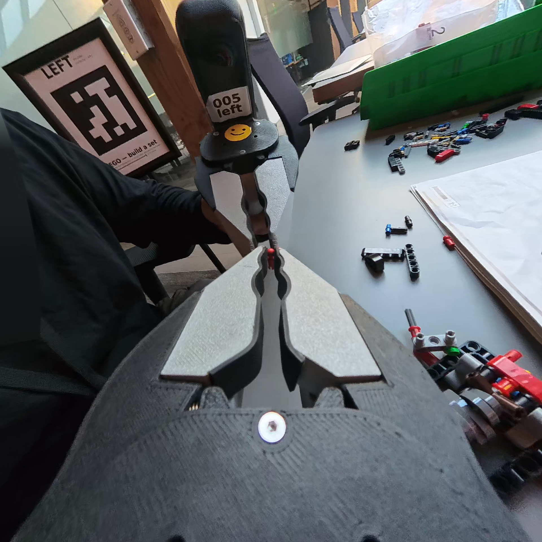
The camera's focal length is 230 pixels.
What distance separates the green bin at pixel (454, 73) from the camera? 37.1 cm.
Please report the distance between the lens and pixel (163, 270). 188.9 cm.
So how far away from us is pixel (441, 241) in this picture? 22.1 cm.
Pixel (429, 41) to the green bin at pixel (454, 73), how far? 10.8 cm.
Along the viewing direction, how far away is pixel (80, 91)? 56.5 cm.
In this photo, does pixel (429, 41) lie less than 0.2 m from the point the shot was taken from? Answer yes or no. No.
